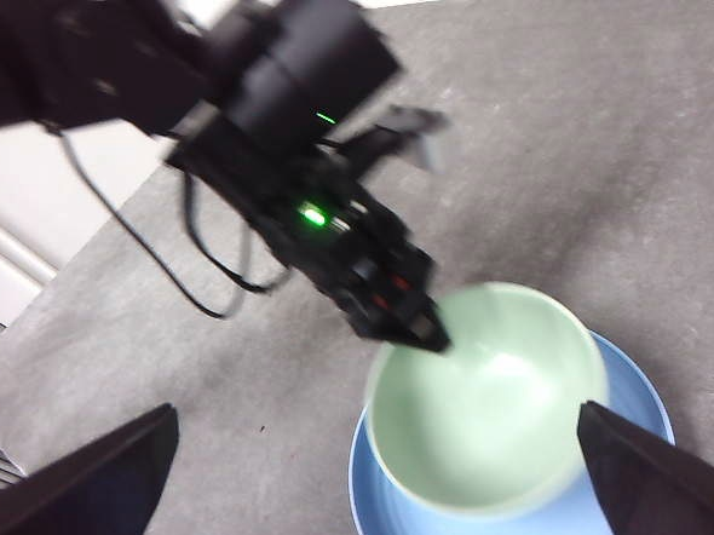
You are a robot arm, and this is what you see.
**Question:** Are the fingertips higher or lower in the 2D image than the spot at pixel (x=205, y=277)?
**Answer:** lower

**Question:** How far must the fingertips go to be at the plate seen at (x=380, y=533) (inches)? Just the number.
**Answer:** 10.0

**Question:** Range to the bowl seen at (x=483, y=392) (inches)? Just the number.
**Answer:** 13.5

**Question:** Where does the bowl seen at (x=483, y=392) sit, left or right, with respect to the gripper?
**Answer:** right

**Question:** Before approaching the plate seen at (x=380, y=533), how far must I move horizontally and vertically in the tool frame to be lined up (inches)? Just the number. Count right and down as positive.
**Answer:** [0.1, 7.7]

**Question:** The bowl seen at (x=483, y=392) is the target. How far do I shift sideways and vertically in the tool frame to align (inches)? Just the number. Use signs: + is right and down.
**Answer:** [2.6, 4.5]

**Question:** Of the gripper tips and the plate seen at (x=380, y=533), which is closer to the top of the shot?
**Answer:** the gripper tips

